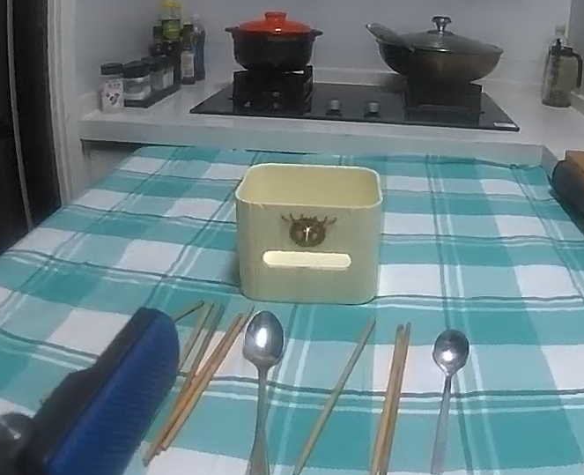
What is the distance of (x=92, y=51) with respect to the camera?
1.180 m

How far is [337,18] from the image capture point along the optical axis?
1.535 m

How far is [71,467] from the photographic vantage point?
0.077m

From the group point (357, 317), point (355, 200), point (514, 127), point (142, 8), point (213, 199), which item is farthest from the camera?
point (142, 8)

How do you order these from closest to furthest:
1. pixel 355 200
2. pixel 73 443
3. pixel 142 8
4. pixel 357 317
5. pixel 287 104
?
pixel 73 443 < pixel 357 317 < pixel 355 200 < pixel 287 104 < pixel 142 8

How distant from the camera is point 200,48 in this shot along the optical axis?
157.3cm

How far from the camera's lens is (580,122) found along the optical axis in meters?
1.200

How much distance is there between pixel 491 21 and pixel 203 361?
138.0 cm

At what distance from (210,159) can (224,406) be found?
69.5 cm

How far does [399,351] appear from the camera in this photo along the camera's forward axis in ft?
1.793

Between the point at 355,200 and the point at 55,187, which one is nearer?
the point at 355,200

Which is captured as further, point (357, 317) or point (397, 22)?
point (397, 22)

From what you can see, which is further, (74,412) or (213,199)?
(213,199)

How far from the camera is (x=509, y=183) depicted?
3.204ft

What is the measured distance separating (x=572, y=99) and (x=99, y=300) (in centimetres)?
135.5

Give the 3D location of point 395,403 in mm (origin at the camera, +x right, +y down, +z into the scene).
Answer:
(88, 153, 474)

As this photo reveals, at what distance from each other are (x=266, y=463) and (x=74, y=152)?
964mm

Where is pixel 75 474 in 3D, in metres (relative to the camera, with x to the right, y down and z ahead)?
(-0.037, 0.039, 0.078)

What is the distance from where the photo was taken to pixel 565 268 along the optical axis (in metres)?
0.675

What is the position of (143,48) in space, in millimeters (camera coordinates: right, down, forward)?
(-447, -521, 1458)

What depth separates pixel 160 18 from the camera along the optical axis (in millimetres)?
1527

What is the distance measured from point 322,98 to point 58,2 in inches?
28.03
